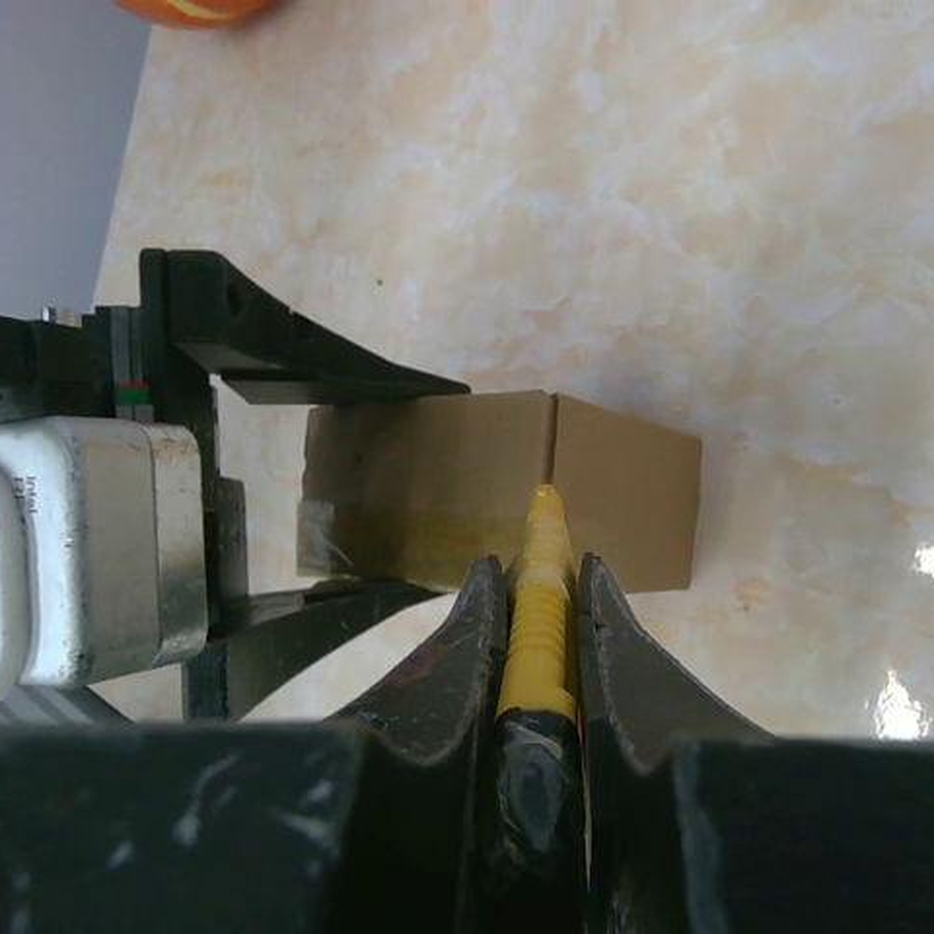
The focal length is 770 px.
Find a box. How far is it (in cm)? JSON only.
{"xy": [419, 487], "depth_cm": 24.5}
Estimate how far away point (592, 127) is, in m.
0.352
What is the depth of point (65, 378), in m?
0.122
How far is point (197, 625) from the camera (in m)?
0.132
